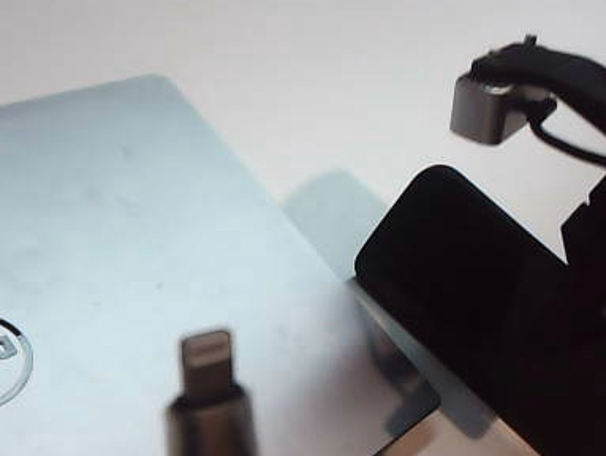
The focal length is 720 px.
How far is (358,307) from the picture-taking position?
1.113 feet

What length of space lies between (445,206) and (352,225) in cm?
7.1

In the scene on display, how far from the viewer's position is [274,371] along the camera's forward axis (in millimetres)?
299

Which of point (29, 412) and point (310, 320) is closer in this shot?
point (29, 412)

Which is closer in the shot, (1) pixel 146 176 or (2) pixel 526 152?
(1) pixel 146 176

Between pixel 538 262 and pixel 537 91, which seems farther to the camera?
pixel 538 262

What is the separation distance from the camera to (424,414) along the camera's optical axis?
31.2 centimetres

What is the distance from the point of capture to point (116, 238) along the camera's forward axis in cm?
31.4

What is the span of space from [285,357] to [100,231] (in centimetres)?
9.7

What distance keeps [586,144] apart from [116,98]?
0.36 m

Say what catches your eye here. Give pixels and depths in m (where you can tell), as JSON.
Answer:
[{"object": "charging cable", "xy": [204, 434]}, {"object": "phone", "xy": [497, 312], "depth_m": 0.335}]

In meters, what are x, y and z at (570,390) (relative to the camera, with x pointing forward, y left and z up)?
(0.321, -0.121, -0.073)

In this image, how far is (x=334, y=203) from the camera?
1.343 feet

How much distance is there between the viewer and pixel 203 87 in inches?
17.05

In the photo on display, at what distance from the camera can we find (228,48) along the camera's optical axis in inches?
18.42

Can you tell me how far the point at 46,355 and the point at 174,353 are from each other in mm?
49

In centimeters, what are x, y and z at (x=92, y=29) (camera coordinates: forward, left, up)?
(43.1, 12.3, 11.5)

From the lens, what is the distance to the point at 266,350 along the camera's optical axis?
0.30 metres
